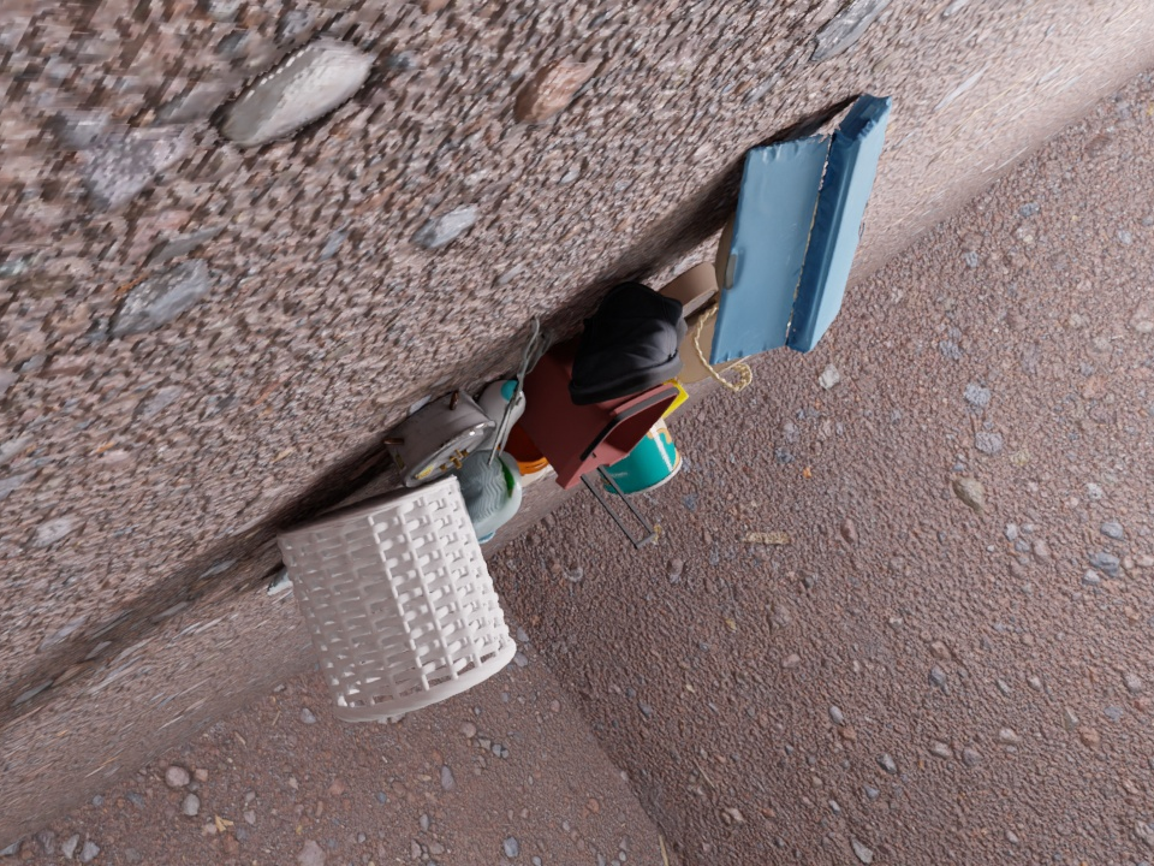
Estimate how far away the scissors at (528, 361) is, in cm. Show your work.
Opposite edges: (536, 317), (533, 474)
True size parallel to the image plane ≈ 14.3 cm
Size in pixels = √((536 − 533)² + (474 − 317)²) = 157 px
Focal length ≈ 1100 px
Distance from the camera = focal length × true size ÷ size in pixels = 1100 × 14.3 ÷ 157 = 100.2 cm
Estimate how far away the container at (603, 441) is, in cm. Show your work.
Opposite edges: (578, 335), (640, 546)
True size parallel to the image plane ≈ 22.8 cm
Size in pixels = √((640 − 578)² + (546 − 335)²) = 220 px
Distance from the camera = focal length × true size ÷ size in pixels = 1100 × 22.8 ÷ 220 = 114.0 cm
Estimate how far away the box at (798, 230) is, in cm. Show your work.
Opposite edges: (863, 95), (798, 352)
True size parallel to the image plane ≈ 23.6 cm
Size in pixels = √((863 − 798)² + (352 − 95)²) = 265 px
Distance from the camera = focal length × true size ÷ size in pixels = 1100 × 23.6 ÷ 265 = 98.0 cm
